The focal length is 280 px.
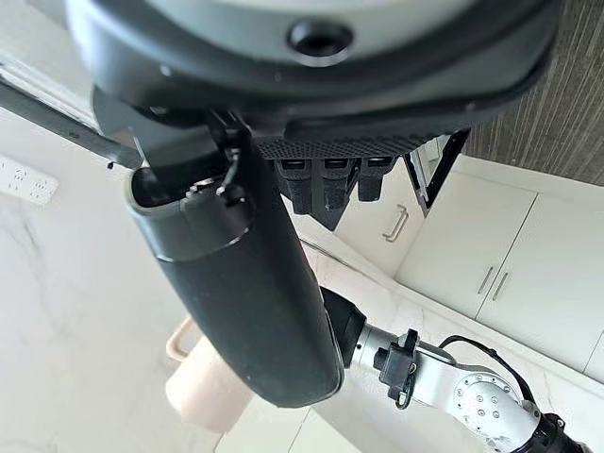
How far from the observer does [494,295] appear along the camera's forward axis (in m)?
1.13

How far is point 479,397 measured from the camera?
0.28 meters

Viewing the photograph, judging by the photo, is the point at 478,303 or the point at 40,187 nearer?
the point at 40,187

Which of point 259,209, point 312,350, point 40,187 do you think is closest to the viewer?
point 259,209

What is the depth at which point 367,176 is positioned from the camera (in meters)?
0.14

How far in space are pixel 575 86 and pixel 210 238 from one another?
1145mm

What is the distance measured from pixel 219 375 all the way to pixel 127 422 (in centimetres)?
117.6

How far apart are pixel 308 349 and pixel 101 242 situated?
0.88m

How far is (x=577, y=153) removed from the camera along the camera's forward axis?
0.98 metres

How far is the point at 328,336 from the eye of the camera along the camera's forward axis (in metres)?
0.10

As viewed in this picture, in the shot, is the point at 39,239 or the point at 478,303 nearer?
the point at 39,239

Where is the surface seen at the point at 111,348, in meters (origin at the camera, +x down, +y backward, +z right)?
(0.361, -0.918, -0.610)

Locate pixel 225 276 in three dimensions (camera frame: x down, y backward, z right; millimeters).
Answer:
(9, -65, -17)

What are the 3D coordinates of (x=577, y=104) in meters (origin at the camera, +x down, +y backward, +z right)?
(-0.390, -0.820, 0.813)

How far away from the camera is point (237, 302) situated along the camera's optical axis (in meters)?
0.07

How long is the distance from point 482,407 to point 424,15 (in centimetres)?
34.4

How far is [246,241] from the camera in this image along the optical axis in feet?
0.20

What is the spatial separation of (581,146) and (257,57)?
1341 mm

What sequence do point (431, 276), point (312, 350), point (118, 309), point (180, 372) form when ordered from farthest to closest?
point (431, 276) > point (118, 309) > point (180, 372) > point (312, 350)

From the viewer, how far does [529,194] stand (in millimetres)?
1160

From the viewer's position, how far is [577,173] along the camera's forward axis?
1.06m

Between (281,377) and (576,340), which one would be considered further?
(576,340)

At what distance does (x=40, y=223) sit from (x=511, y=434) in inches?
36.74
